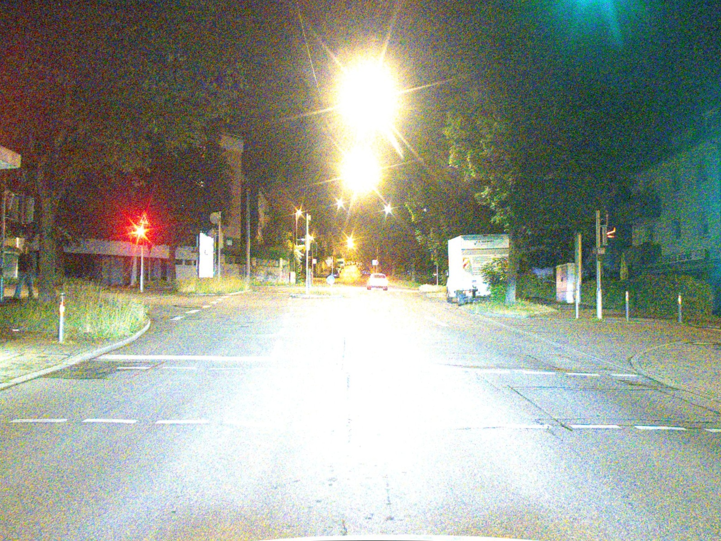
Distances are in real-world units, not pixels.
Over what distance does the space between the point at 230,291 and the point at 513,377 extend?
29748 millimetres

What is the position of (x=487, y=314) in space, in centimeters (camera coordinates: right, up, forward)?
(457, -153, 2611)

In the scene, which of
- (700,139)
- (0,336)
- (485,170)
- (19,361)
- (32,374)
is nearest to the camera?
(32,374)

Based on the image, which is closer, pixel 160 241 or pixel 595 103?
pixel 595 103

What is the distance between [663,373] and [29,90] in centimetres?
1370

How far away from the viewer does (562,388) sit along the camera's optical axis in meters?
9.82

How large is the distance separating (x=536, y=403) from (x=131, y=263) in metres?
57.4

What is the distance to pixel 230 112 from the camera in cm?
2283

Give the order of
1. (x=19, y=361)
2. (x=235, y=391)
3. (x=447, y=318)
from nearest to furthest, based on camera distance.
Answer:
1. (x=235, y=391)
2. (x=19, y=361)
3. (x=447, y=318)

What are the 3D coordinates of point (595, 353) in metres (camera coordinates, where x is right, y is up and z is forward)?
(4.55, -1.53, 14.02)

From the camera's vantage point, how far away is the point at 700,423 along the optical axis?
763 cm

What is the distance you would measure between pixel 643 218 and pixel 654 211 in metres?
2.01

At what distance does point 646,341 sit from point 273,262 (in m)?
58.3

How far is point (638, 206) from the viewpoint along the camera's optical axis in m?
44.1

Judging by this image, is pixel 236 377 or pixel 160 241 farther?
pixel 160 241

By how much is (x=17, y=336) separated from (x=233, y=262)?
175ft

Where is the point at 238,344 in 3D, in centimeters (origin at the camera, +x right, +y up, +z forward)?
(-254, -146, 1516)

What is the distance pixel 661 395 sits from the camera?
933 cm

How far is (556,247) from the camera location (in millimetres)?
53609

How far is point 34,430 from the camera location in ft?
22.9

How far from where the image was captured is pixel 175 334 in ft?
56.0

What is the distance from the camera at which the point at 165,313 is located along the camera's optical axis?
23983mm

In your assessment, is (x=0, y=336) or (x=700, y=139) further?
(x=700, y=139)
